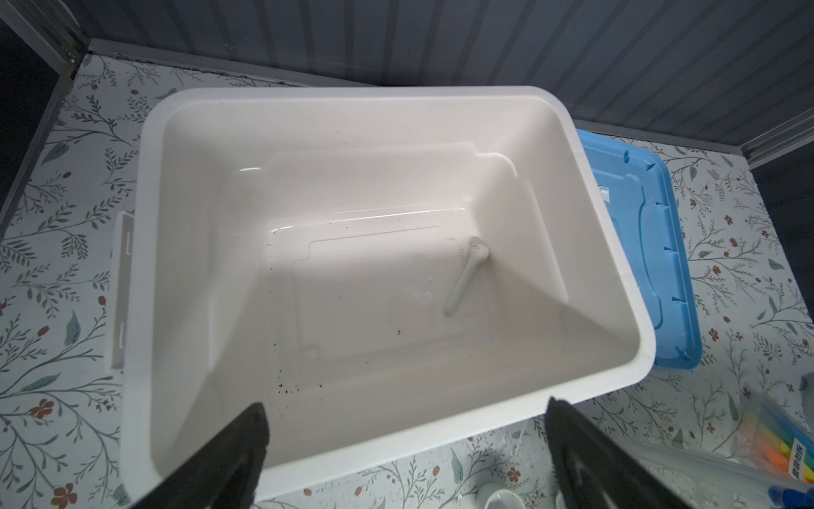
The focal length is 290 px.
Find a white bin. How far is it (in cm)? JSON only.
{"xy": [315, 200], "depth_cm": 32.1}
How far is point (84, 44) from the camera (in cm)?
39.7
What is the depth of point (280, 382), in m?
0.304
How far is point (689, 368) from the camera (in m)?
0.380
